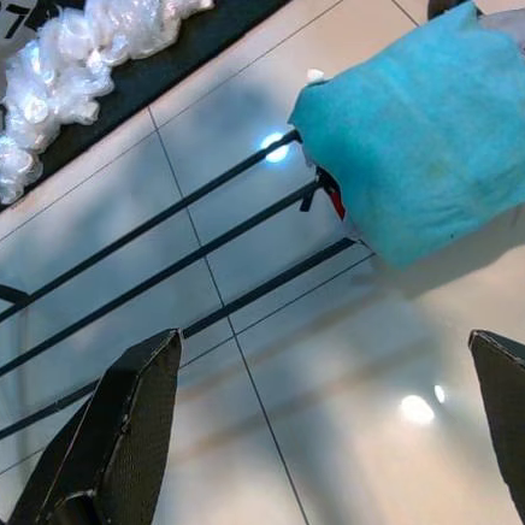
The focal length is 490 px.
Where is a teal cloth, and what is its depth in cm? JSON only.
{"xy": [436, 135], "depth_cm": 58.3}
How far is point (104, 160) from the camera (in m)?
1.074
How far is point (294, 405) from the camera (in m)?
0.722
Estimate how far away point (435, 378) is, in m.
0.660
